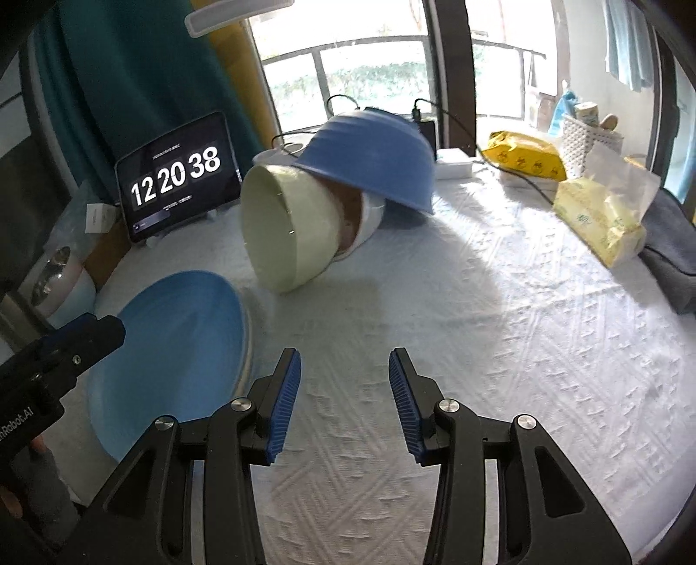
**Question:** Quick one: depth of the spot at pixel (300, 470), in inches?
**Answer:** 6 inches, roughly.

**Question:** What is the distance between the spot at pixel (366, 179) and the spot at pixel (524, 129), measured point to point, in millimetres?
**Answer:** Roughly 2023 millimetres in a straight line.

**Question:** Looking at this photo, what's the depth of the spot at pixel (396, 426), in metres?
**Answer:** 0.15 metres or so.

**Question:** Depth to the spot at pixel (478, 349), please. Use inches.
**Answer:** Maybe 7 inches.

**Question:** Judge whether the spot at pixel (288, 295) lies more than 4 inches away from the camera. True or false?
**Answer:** True.

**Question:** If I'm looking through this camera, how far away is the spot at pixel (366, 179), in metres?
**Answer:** Depth: 0.21 metres.

